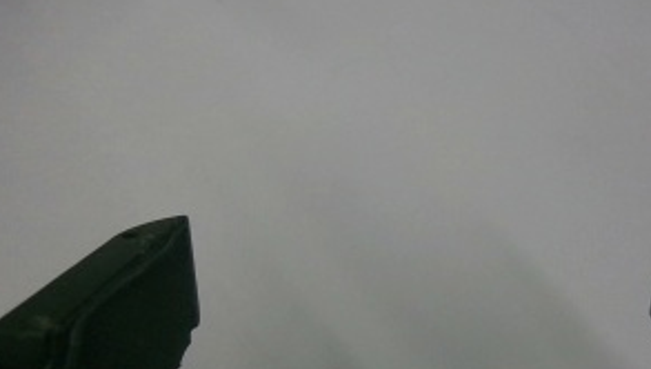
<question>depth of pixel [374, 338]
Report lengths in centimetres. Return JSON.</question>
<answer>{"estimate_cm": 15.9}</answer>
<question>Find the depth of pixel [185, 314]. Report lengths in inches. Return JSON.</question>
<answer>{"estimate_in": 3.4}</answer>
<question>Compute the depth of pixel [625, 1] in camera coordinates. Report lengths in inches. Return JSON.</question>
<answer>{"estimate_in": 11.2}</answer>
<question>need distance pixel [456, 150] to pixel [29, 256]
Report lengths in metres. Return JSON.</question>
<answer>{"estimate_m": 0.164}</answer>
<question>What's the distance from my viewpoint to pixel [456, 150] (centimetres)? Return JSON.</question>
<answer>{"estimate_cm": 20.8}</answer>
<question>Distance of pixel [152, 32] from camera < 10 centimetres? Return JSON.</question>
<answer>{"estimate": false}</answer>
